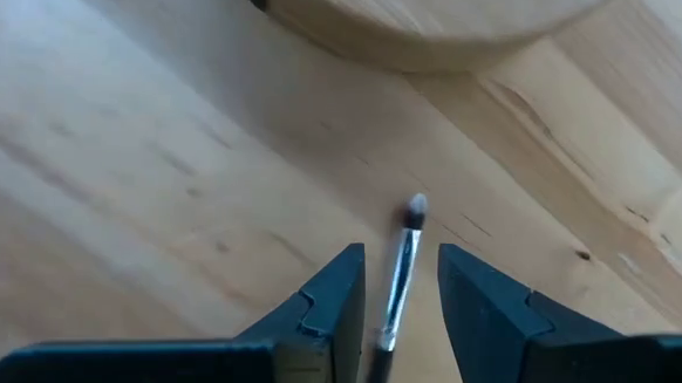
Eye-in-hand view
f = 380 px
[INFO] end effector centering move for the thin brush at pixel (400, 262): Left by 0.0in, then down by 0.3in.
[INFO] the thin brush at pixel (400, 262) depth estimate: 4.8in.
